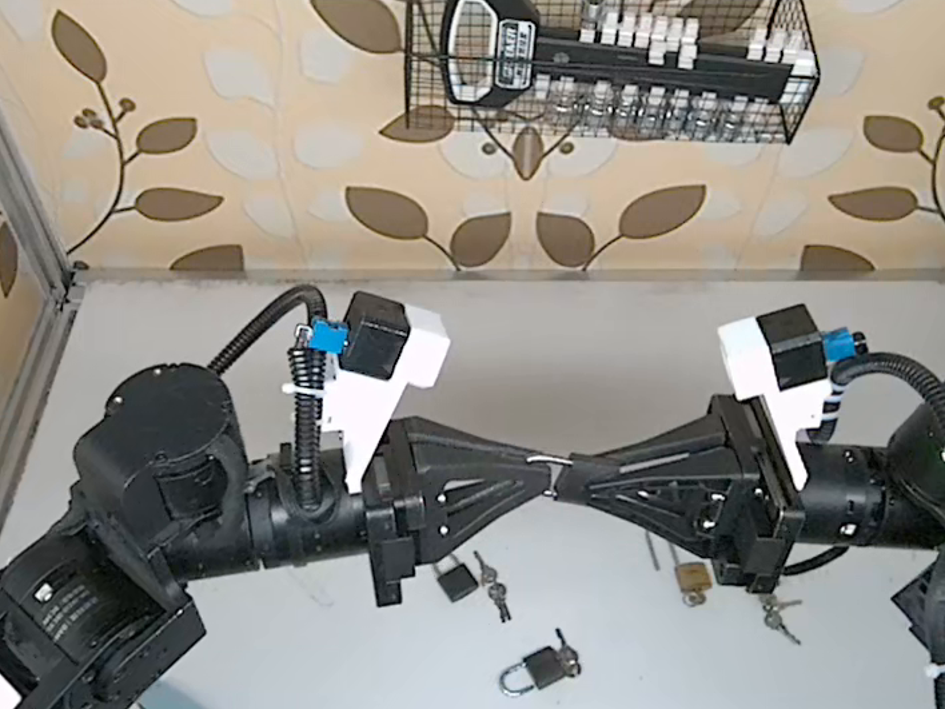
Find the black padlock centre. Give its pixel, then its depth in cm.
(550, 664), 90.6 cm
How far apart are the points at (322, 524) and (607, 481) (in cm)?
15.6
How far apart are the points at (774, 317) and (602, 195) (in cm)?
71.1
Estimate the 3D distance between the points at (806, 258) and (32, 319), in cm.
99.2
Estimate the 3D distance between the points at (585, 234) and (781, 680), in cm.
57.0
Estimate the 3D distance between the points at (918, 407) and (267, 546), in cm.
32.6
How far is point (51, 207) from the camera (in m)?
1.203
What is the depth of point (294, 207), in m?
1.198
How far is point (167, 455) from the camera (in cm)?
42.0
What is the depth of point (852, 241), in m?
1.225
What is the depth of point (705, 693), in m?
0.908
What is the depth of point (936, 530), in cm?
53.1
